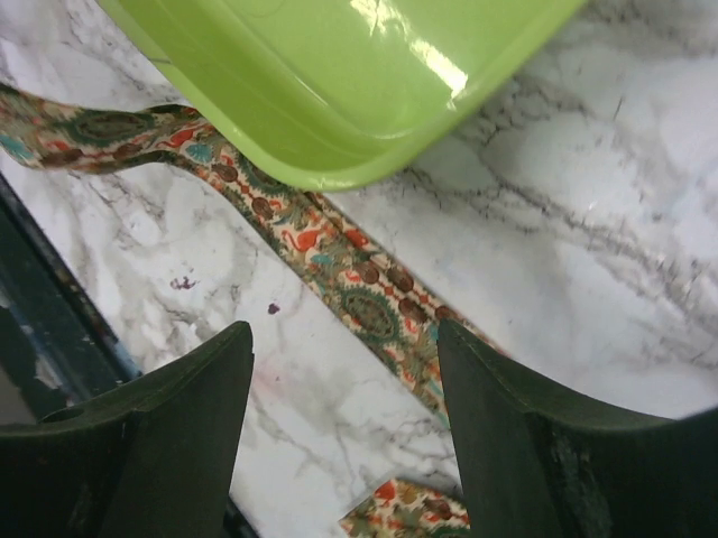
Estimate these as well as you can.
I want to know how far point x=172, y=114 is from the camera.
Options: 12.0 cm | 24.6 cm
24.6 cm
How far is point x=442, y=210 from where the picture was taken?
Options: 15.9 cm | 24.9 cm
24.9 cm
Of point x=61, y=311 and point x=683, y=222, which one is farther from the camera?
Options: point x=683, y=222 | point x=61, y=311
point x=61, y=311
Quick one: depth of point x=508, y=250?
Options: 23.8 cm | 37.6 cm
23.8 cm
